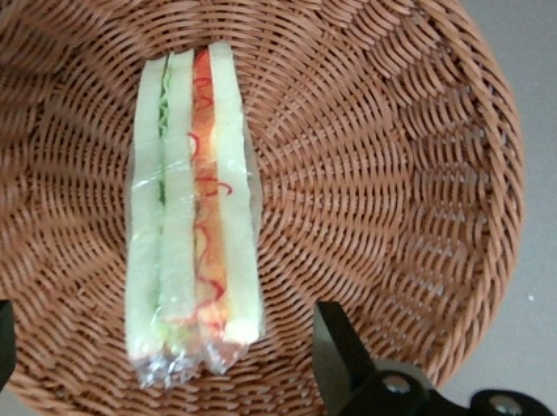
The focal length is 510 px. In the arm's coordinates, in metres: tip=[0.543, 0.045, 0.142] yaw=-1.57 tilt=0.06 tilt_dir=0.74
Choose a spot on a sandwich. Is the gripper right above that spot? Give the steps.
Sandwich: pixel (189, 232)
Going straight down, the gripper lands at: (173, 283)
Gap right in the image ≈ 0.005 m
Gap up in the image ≈ 0.014 m
Image right, in the arm's axes = (cos(yaw), sin(yaw)) = (cos(-1.57), sin(-1.57)) = (0.001, -1.000)
Image up, in the arm's axes = (-sin(yaw), cos(yaw)) = (1.000, 0.001)
Move = gap right × image right + gap up × image up = 0.005 × (0.001, -1.000) + 0.014 × (1.000, 0.001) = (0.014, -0.005) m
New position = tip + move = (0.543, 0.045) + (0.014, -0.005) = (0.557, 0.040) m
Distance to move = √(0.014² + (-0.005)²) = 0.015 m
Lined up (within 0.02 m)? 0.015 < 0.02, so yes
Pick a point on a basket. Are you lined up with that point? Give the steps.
Basket: pixel (399, 73)
Going straight down, the gripper lands at: (173, 283)
Gap right in the image ≈ 0.110 m
Gap up in the image ≈ 0.076 m
Image right, in the arm's axes = (cos(yaw), sin(yaw)) = (cos(-1.57), sin(-1.57)) = (0.001, -1.000)
Image up, in the arm's axes = (-sin(yaw), cos(yaw)) = (1.000, 0.001)
Move = gap right × image right + gap up × image up = 0.110 × (0.001, -1.000) + 0.076 × (1.000, 0.001) = (0.076, -0.110) m
New position = tip + move = (0.543, 0.045) + (0.076, -0.110) = (0.619, -0.065) m
Distance to move = √(0.076² + (-0.110)²) = 0.134 m
Lined up (within 0.02 m)? 0.134 ≥ 0.02, so no
